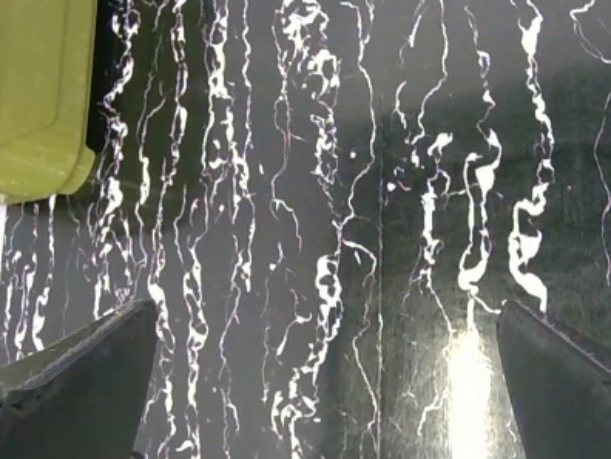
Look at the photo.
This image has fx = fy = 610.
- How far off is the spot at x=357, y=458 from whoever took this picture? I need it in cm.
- about 47.8 centimeters
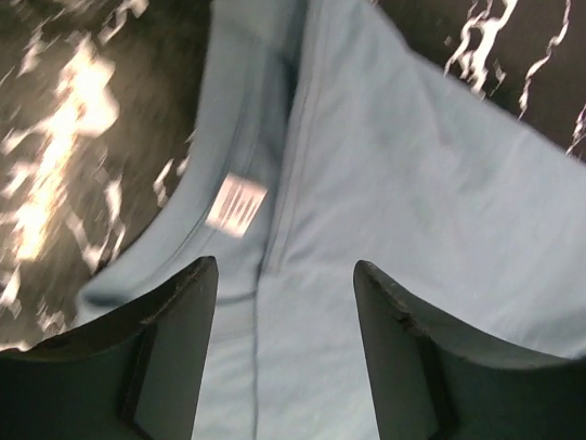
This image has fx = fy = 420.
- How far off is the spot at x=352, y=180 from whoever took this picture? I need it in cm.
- about 21.7 centimeters
